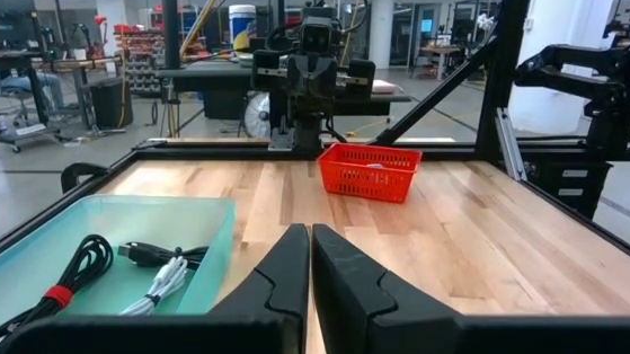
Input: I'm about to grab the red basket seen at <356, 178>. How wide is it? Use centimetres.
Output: 15.7 centimetres
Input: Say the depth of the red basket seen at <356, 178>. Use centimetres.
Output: 65.3 centimetres
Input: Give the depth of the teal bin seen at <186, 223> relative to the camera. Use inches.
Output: 20.0 inches
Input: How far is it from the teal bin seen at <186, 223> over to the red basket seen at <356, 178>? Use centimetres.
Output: 31.1 centimetres
